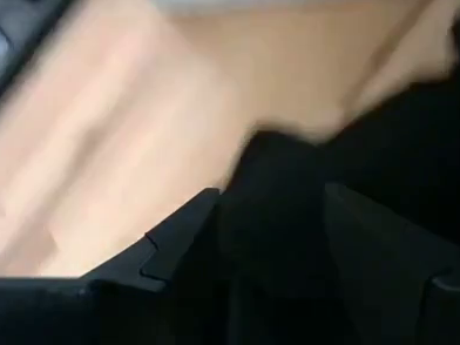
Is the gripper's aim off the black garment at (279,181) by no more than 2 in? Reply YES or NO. YES
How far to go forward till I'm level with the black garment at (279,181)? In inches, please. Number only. 2.6
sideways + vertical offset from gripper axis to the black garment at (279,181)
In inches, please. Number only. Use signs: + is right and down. (0.4, 1.0)
